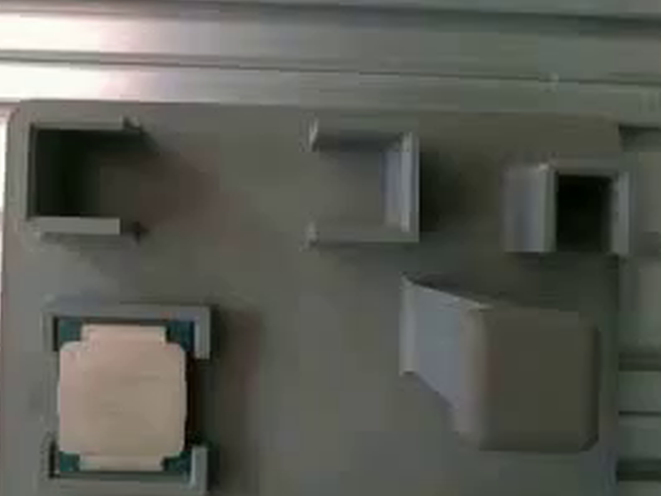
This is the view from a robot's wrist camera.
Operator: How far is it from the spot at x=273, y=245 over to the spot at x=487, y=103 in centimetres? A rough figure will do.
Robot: Around 9 centimetres
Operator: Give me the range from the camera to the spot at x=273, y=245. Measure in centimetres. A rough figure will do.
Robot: Around 35 centimetres
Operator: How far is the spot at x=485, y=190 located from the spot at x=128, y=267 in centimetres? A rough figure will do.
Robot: Around 13 centimetres
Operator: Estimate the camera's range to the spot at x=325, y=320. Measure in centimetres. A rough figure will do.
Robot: Around 35 centimetres
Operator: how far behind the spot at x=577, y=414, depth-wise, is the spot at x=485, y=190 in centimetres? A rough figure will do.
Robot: Around 14 centimetres
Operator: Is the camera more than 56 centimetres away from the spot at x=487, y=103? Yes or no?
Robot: No
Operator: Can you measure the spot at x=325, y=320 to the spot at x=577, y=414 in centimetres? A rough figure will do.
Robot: Around 15 centimetres
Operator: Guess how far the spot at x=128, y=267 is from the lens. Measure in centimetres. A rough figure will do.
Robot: Around 35 centimetres
